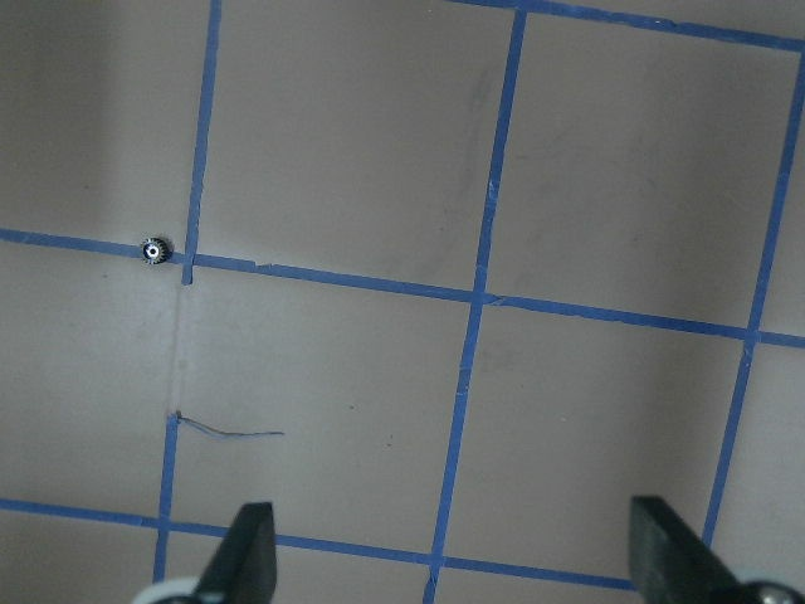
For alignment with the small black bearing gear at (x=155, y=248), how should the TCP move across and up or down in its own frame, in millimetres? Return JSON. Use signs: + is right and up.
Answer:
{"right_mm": -222, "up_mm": 66}
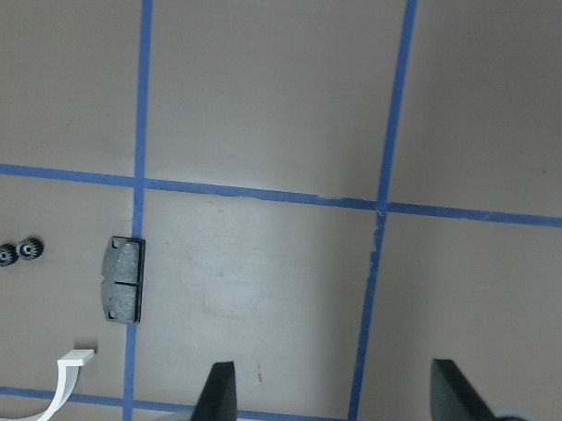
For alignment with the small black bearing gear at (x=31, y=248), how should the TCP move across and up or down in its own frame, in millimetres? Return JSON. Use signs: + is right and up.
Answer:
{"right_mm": -282, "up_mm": 3}
